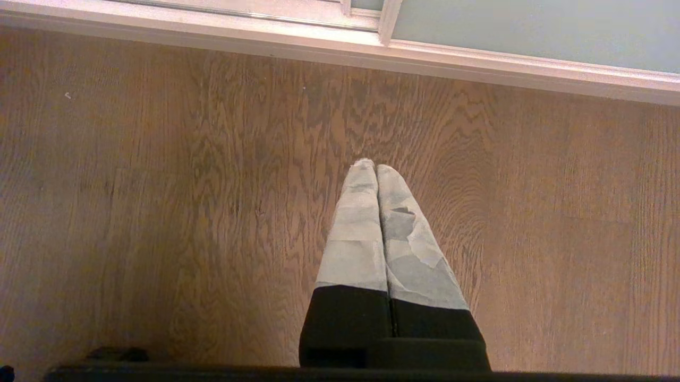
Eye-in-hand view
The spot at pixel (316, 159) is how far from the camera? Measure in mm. 578 millimetres, roughly.
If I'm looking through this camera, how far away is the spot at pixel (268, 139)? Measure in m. Estimated at 0.577 metres.
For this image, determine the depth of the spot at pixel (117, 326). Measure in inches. The depth is 22.2 inches.
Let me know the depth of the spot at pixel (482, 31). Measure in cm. It's roughly 44.9 centimetres from the lens.
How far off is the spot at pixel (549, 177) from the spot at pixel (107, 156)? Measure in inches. Around 29.8 inches.
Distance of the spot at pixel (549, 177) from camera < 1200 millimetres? yes
